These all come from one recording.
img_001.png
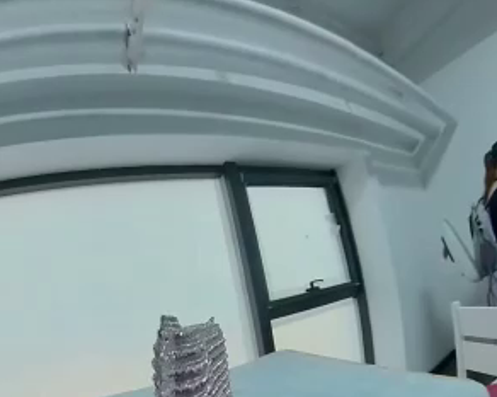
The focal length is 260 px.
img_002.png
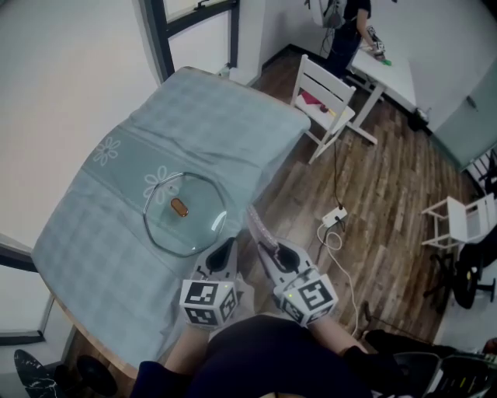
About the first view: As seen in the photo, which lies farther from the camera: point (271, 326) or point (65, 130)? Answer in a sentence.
Measured from the camera, the farther of point (271, 326) and point (65, 130) is point (271, 326).

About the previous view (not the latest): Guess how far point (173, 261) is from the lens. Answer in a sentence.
Relative to the camera, point (173, 261) sits at a depth of 126.0 cm.

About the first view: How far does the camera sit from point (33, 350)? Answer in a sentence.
Judging by eye, point (33, 350) is 75.2 cm from the camera.

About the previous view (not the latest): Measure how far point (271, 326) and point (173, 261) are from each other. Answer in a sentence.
In the real scene, point (271, 326) and point (173, 261) are separated by 64.0 cm, point to point.

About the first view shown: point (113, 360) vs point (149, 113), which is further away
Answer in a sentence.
As for point (113, 360) and point (149, 113), the farther away is point (149, 113).

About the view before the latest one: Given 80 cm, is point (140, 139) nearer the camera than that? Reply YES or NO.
NO.

